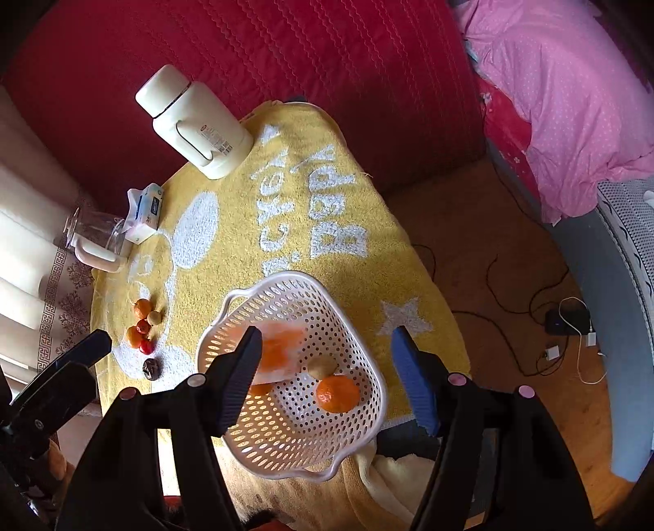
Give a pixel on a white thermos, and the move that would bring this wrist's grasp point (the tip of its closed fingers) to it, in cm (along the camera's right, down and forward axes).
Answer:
(196, 123), offset (-21.1, -27.6, 19.6)

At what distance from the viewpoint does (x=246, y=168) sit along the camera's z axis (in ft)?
1.342

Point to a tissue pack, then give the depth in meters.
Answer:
(143, 213), 0.452 meters

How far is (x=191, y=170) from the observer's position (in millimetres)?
495

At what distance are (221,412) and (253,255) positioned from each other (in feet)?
0.931

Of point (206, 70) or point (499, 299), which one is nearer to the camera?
point (206, 70)

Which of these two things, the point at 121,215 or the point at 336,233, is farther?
the point at 121,215

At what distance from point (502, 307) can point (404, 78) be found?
91.9cm

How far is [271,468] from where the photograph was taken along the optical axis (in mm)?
171

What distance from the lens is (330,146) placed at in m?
0.365

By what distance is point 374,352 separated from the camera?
0.236 m

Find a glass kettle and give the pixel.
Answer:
[94,241]

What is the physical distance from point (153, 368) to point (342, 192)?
414 millimetres

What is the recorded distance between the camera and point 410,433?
19.7 cm

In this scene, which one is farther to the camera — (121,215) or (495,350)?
(121,215)

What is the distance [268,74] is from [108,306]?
877 millimetres

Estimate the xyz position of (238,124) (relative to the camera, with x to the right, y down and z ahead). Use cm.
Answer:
(-16.2, -27.3, 40.4)

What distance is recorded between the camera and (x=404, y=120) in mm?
830

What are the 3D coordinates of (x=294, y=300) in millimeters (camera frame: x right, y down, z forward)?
(-30, 32, 247)

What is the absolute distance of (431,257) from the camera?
36.64 inches

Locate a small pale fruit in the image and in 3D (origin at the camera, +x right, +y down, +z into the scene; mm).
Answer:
(323, 367), at (-1, 94, 226)

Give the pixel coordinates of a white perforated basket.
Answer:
[370,368]
